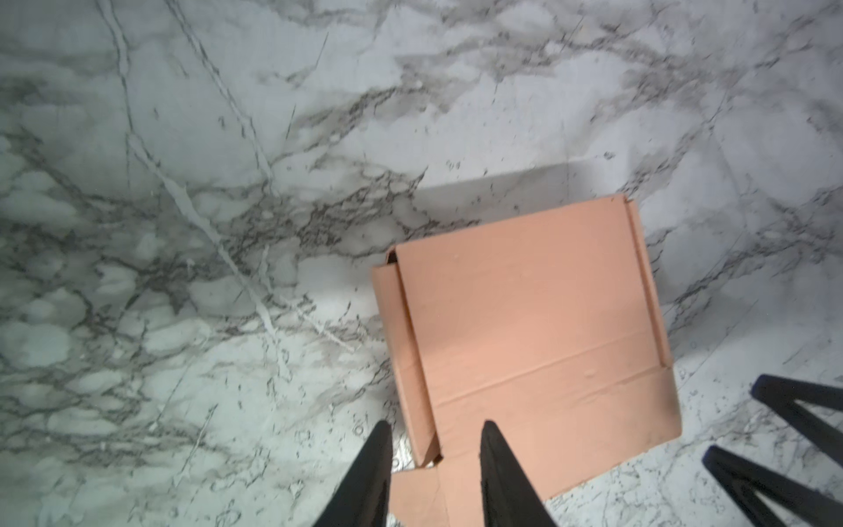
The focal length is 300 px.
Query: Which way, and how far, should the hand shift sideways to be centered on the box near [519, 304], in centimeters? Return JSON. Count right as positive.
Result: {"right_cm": 4.7}
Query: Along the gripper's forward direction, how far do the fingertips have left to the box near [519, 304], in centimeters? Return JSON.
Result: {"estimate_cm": 7.1}
